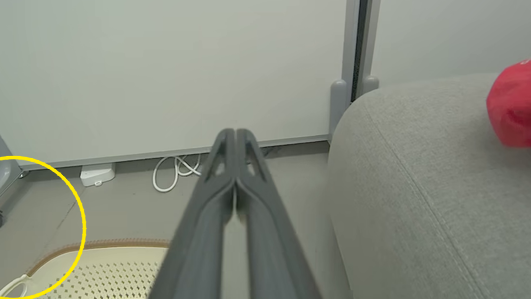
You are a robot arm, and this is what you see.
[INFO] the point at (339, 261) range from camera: 23.8 in
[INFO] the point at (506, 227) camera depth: 9.1 in
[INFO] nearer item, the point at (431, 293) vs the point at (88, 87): the point at (431, 293)
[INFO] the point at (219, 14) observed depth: 23.4 in
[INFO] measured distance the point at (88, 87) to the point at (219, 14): 14.6 in
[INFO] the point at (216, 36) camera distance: 24.5 in
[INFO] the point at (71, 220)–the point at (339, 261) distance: 25.8 in
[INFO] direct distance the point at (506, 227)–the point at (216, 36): 22.7 in
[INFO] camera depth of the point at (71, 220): 28.1 in
